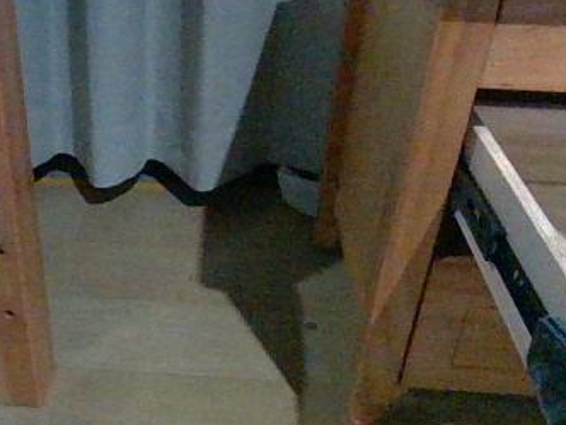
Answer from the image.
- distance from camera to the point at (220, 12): 87.0 cm
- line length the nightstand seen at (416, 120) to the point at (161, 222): 60.7 cm
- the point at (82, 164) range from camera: 102.3 cm
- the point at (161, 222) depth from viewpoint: 101.8 cm
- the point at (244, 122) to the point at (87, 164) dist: 24.6 cm
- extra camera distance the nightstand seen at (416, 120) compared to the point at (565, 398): 38.4 cm
